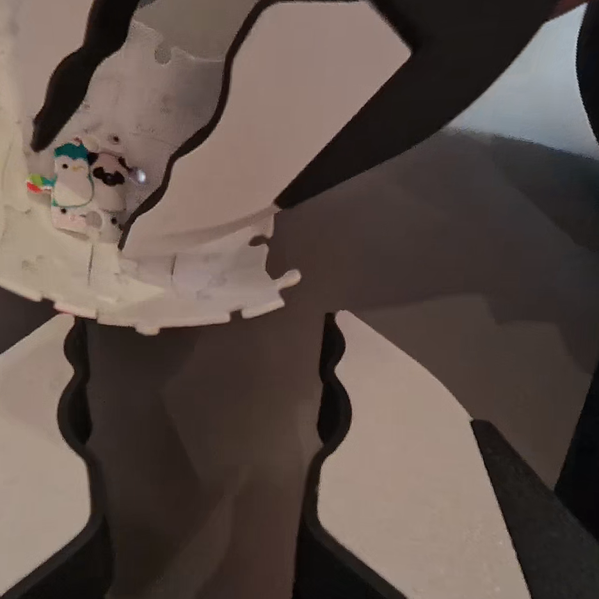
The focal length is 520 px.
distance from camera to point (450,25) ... 9.8 cm
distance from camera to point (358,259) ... 21.2 cm
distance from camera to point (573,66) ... 33.0 cm
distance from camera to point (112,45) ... 12.4 cm
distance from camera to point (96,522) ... 6.5 cm
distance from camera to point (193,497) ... 15.0 cm
